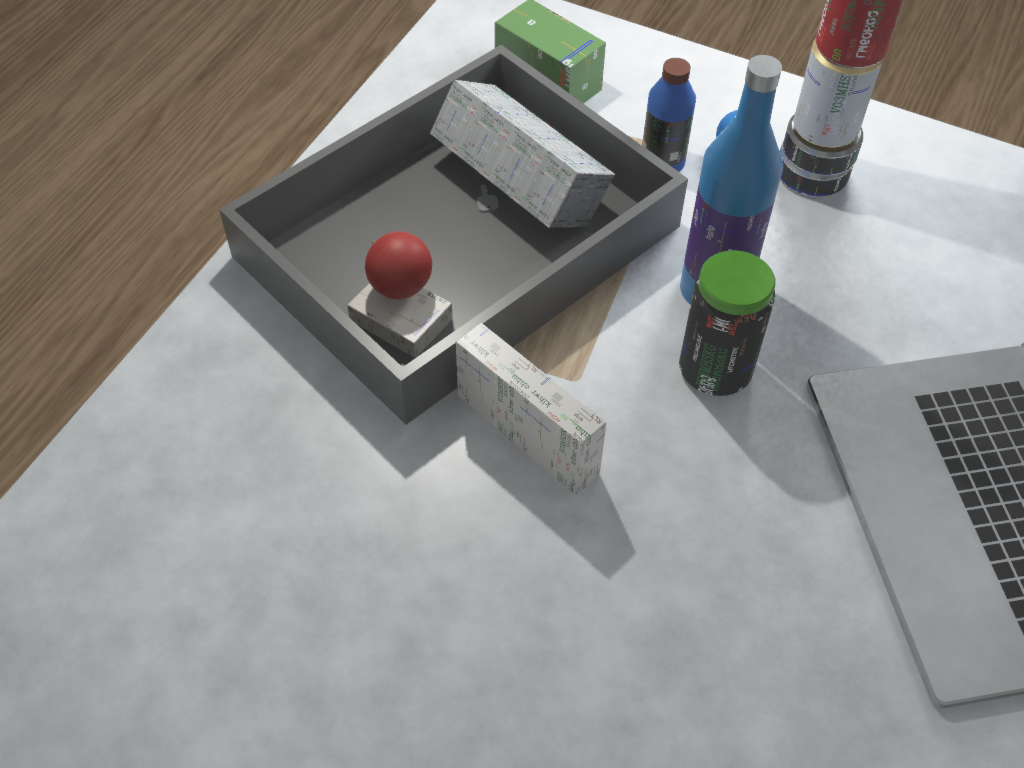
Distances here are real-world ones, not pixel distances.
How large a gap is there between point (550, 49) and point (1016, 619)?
80.7cm

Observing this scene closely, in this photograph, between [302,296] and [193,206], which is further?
[193,206]

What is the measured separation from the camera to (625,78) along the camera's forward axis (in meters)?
1.503

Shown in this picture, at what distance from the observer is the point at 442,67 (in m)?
1.512

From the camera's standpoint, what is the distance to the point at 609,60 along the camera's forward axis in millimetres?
1522

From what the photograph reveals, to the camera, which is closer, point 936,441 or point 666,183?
point 936,441

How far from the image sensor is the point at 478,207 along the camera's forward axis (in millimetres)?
1364

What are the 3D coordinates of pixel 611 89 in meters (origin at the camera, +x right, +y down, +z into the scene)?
(0.123, -0.365, 1.490)

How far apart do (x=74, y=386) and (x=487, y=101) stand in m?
1.076

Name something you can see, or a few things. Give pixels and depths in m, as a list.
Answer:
- box [554,48]: 1.421 m

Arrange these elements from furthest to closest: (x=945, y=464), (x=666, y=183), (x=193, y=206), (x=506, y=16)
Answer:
(x=193, y=206) → (x=506, y=16) → (x=666, y=183) → (x=945, y=464)

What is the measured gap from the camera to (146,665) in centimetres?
104.7

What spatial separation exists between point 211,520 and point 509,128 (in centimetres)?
52.4

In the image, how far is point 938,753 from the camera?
1008mm

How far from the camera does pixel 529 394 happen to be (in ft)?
3.637

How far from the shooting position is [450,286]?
129.8 cm

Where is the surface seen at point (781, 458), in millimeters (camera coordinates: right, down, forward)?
(264, 73, 1177)

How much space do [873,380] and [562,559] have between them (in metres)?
0.376
